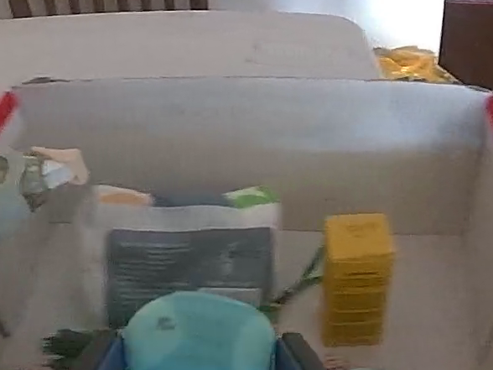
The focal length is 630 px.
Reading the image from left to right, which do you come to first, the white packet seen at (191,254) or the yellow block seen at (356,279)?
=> The white packet
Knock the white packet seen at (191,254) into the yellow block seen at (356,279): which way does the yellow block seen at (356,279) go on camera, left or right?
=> Right
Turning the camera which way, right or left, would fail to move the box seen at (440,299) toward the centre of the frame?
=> Left
